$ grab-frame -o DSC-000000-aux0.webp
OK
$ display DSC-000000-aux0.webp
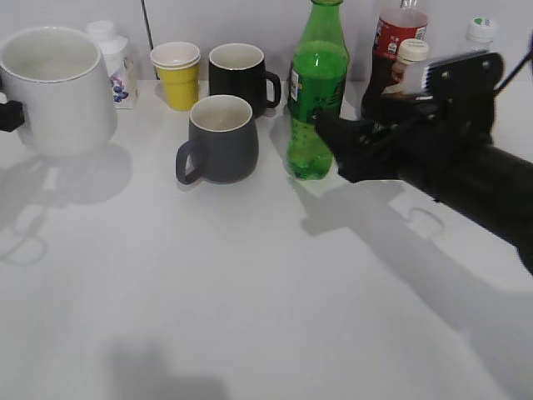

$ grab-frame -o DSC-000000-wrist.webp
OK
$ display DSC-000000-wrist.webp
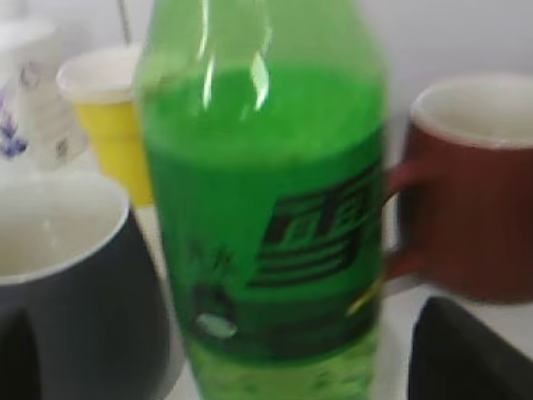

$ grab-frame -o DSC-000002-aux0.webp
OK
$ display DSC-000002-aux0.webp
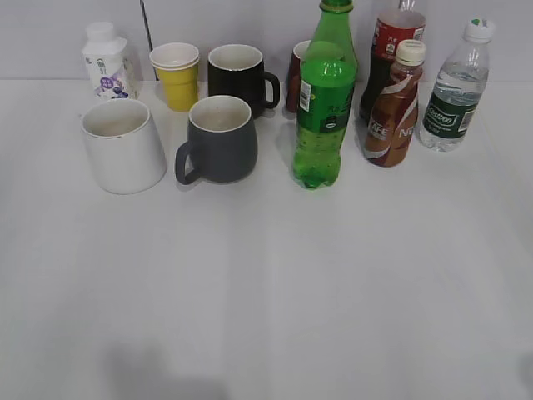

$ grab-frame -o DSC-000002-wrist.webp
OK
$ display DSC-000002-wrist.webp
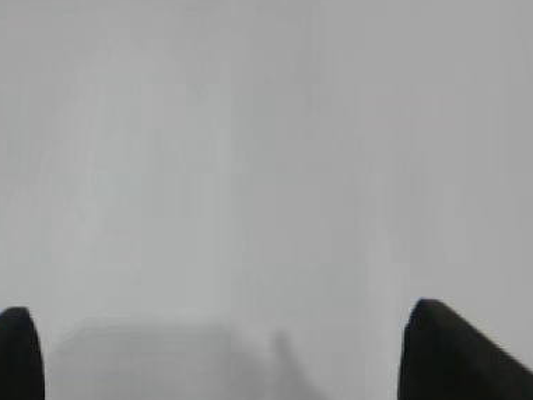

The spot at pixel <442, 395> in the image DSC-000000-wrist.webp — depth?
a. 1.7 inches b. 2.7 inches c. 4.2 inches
c
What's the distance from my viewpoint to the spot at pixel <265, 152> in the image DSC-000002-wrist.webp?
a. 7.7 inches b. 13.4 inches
b
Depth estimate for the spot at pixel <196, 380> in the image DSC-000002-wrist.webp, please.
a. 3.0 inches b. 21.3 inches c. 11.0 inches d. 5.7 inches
c
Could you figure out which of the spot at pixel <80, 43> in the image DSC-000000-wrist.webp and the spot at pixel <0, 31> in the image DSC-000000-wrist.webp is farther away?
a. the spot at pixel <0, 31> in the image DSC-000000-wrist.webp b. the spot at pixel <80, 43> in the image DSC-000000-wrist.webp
b
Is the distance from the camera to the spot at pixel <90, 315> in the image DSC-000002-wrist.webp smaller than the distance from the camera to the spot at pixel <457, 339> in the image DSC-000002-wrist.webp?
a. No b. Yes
a
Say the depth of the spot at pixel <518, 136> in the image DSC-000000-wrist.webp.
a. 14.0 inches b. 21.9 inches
a
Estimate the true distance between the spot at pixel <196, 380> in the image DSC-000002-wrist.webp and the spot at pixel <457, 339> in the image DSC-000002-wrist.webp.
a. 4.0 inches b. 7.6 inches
b
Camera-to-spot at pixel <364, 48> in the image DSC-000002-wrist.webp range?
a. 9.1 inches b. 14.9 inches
b
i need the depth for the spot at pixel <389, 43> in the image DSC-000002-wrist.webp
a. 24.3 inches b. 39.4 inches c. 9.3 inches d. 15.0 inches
d
